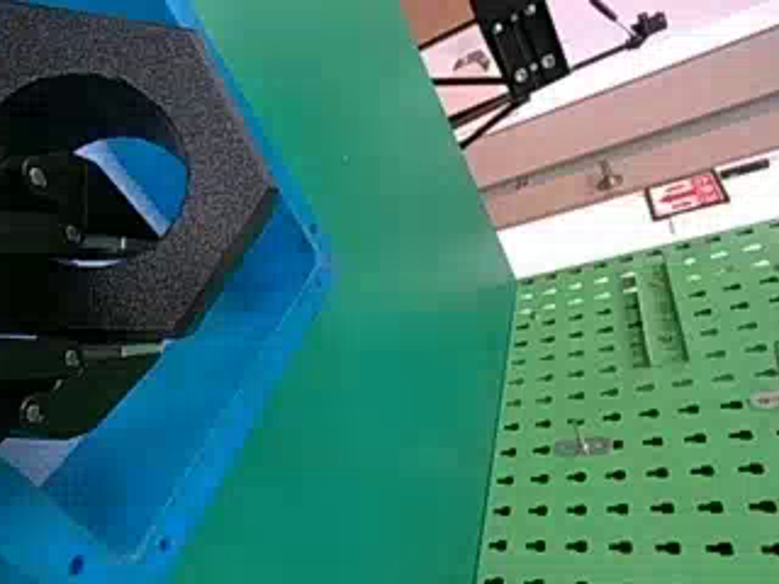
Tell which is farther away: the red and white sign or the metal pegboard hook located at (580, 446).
the red and white sign
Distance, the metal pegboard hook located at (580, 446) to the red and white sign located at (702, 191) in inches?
34.9 inches
